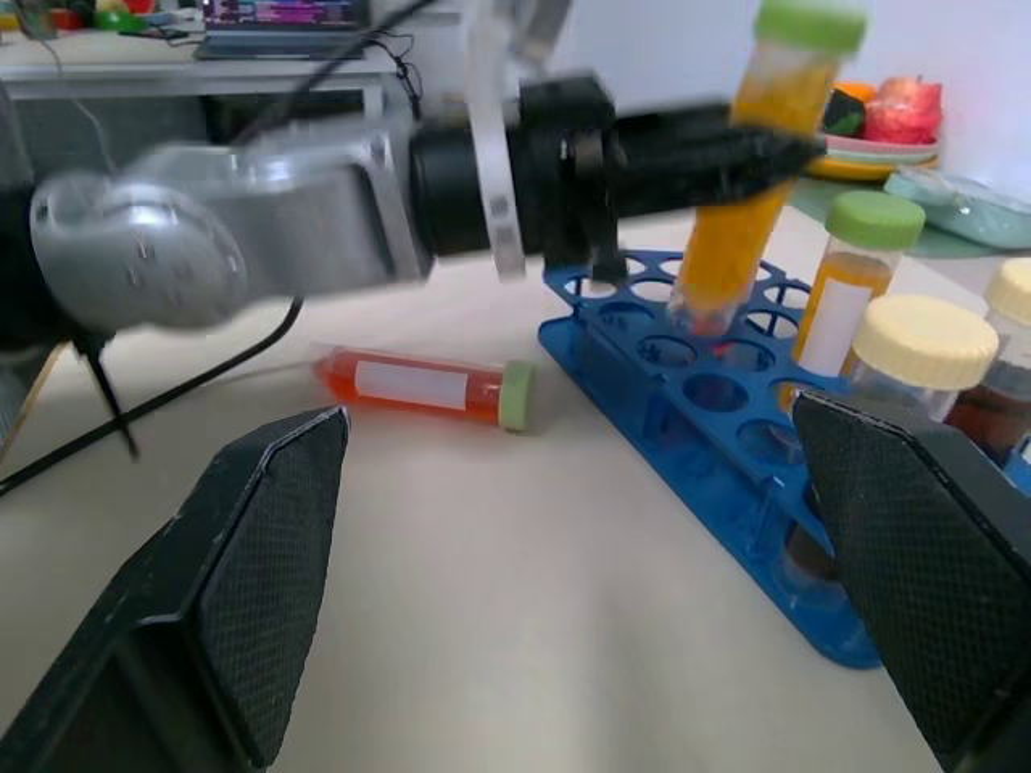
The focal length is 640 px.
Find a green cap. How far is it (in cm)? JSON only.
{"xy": [867, 218], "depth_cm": 24.7}
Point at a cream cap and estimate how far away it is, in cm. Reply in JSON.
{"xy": [925, 342], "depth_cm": 17.8}
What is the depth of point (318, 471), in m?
0.086
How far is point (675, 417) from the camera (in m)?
0.282
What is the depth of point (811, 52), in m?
0.211
